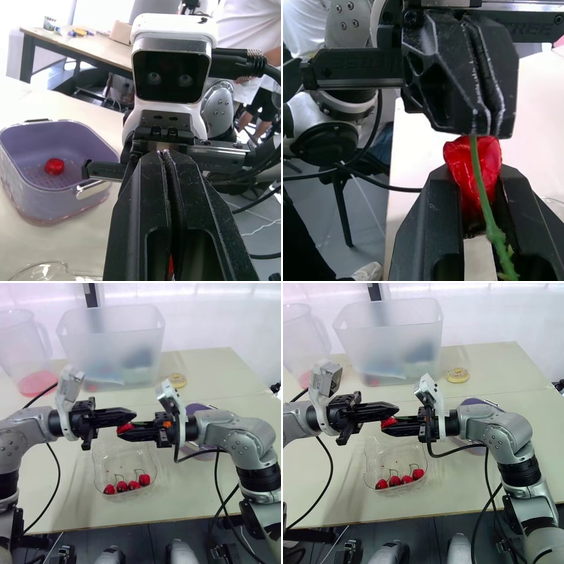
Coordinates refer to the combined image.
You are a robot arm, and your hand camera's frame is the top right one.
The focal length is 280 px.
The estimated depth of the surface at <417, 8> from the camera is 10.4 cm.
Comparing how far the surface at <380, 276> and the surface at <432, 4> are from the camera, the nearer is the surface at <432, 4>.
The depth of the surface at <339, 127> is 28.0 cm.
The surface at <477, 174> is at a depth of 6.9 cm.
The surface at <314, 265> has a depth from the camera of 90.4 cm.
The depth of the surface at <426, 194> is 7.1 cm.
